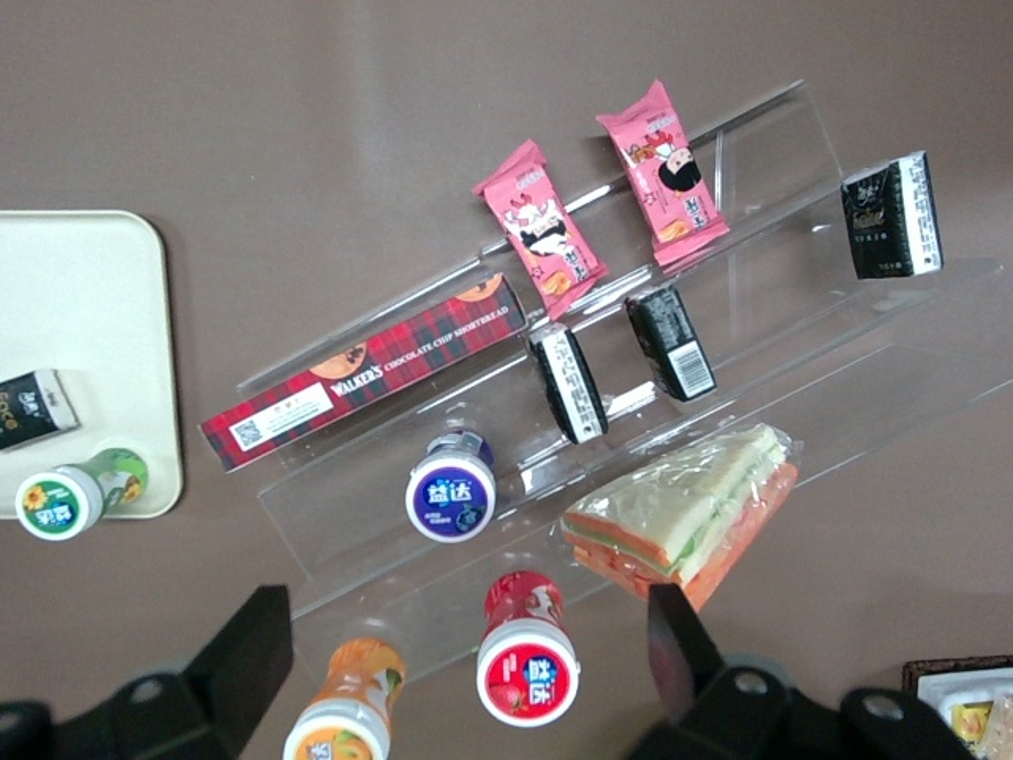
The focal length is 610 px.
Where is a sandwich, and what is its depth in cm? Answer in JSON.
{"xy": [676, 521], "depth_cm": 30.2}
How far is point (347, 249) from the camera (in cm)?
51.9
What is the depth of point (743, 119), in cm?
50.4
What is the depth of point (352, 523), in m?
0.529
